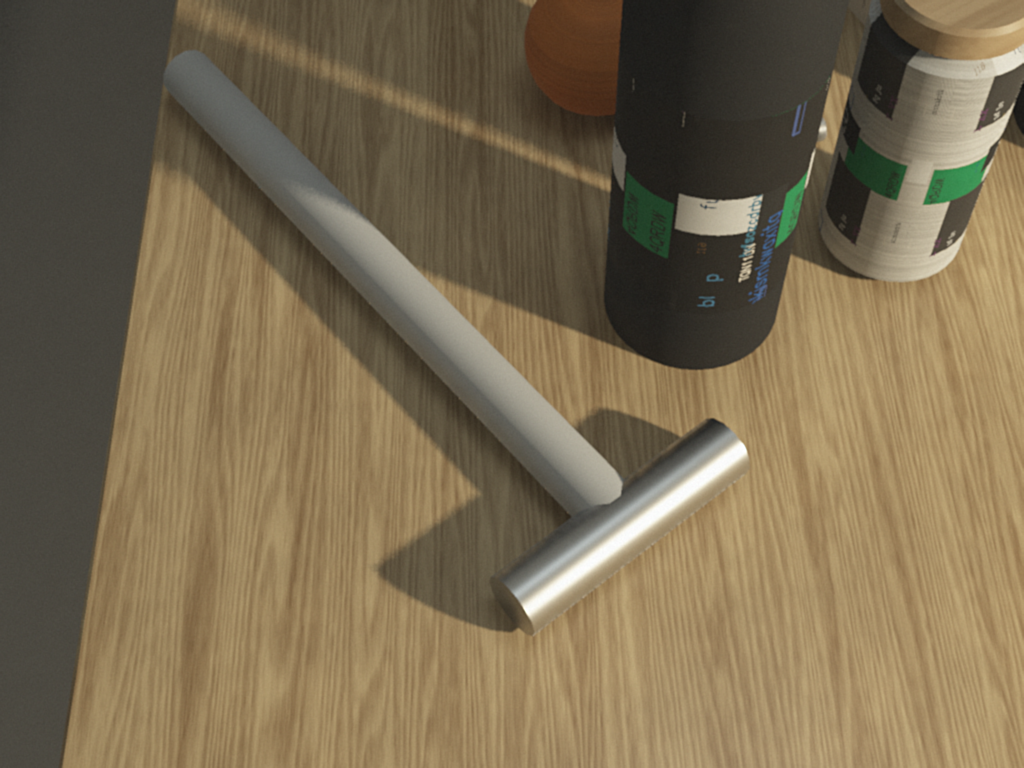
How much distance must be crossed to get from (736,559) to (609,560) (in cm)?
5.6

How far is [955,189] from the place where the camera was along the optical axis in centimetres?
58.7

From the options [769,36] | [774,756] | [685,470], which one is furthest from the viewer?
[685,470]

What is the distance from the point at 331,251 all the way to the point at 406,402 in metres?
0.077

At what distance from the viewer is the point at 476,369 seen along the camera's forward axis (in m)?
0.589

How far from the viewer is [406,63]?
0.721 meters

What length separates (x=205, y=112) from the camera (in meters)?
0.676

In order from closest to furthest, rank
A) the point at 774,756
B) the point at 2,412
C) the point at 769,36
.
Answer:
the point at 769,36
the point at 774,756
the point at 2,412

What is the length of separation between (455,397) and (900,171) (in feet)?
0.664

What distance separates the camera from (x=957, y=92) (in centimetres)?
53.9

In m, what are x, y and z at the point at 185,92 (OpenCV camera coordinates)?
(-0.153, -0.137, 0.684)

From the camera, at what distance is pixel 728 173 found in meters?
0.514

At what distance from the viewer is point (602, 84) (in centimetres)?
65.9

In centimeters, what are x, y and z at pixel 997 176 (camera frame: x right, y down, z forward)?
(22.5, -9.6, 67.5)

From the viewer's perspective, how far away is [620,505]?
55.2 centimetres

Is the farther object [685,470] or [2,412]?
[2,412]

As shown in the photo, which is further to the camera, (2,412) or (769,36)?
(2,412)

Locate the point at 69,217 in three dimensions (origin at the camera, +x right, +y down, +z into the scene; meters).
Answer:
(-0.537, -0.202, 1.769)

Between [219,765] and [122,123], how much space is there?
1462 mm

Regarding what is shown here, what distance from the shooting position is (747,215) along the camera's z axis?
535mm

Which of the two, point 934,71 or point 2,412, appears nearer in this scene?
point 934,71

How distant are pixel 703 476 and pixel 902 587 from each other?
87 millimetres

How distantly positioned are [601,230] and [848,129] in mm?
123
